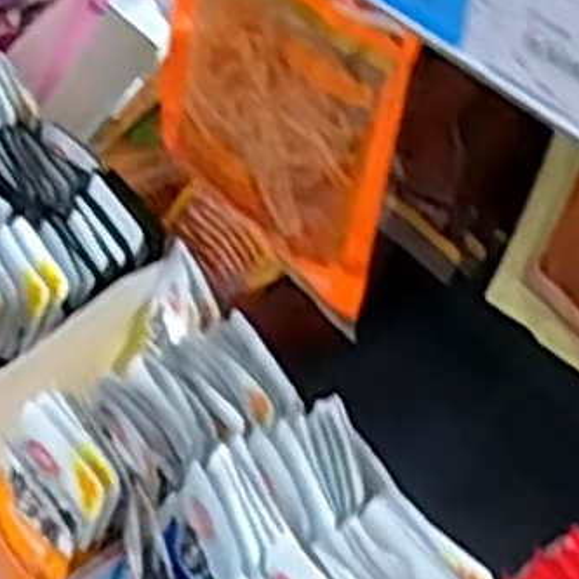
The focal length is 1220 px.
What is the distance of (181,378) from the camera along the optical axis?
2.210 ft

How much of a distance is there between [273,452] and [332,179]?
190 mm

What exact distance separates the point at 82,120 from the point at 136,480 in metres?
0.364

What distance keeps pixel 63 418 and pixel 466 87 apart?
26.6cm

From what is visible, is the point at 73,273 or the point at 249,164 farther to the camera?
the point at 73,273

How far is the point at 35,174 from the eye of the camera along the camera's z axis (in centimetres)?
77.5

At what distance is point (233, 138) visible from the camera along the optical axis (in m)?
0.549

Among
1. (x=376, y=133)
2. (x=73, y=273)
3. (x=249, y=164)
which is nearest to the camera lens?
(x=376, y=133)

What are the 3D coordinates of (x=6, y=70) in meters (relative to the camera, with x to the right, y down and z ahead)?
(-0.197, -0.152, 0.825)

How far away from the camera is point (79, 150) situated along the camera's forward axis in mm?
796

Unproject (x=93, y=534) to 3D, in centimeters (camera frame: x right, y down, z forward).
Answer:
(-10.1, 12.5, 62.4)

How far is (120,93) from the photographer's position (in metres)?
0.885

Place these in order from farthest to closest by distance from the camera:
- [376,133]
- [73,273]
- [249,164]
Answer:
[73,273] > [249,164] > [376,133]

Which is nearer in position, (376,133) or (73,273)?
(376,133)

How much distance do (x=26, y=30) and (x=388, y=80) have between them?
0.552m

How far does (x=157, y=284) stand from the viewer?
757 mm

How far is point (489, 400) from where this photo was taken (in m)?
0.828

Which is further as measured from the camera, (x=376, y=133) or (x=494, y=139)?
(x=494, y=139)

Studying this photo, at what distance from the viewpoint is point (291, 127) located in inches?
20.53

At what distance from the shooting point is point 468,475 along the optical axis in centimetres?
83.1

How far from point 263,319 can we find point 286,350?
0.028 m

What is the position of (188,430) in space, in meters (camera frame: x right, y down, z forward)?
(-0.054, 0.075, 0.657)

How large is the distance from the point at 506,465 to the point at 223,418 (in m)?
0.246
